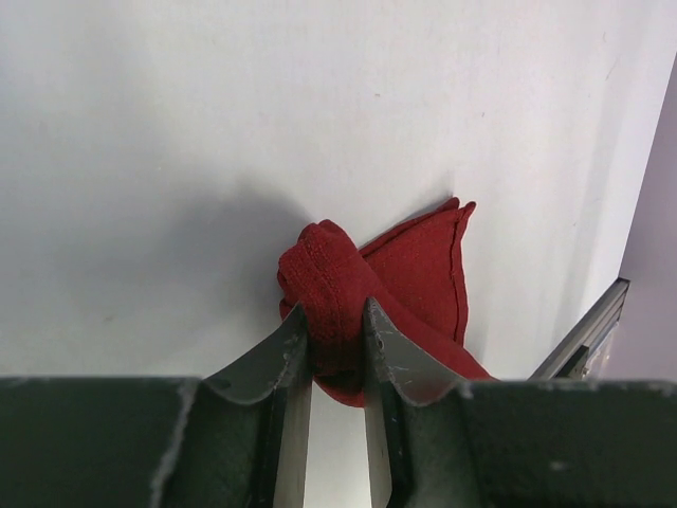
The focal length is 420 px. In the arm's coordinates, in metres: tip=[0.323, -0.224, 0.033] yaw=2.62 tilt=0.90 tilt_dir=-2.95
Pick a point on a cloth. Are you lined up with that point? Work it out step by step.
Cloth: pixel (409, 269)
Going straight down, the gripper lands at: (294, 284)
Offset right in the picture: about 0.066 m
Offset up in the picture: about -0.009 m (measured parallel to the ground, though from here the point appears above the landing spot)
Picture right, in the arm's axes = (cos(yaw), sin(yaw)) = (cos(2.62), sin(2.62)) = (-0.867, 0.498)
Picture up, in the arm's axes = (-sin(yaw), cos(yaw)) = (-0.498, -0.867)
Move = offset right * picture right + offset up * picture up = 0.066 * (-0.867, 0.498) + (-0.009) * (-0.498, -0.867) = (-0.053, 0.041) m
Goal = tip + move = (0.323, -0.224) + (-0.053, 0.041) = (0.270, -0.183) m
Distance to move = sqrt((-0.053)^2 + 0.041^2) = 0.067 m
Lined up (within 0.02 m)? 0.067 >= 0.02, so no
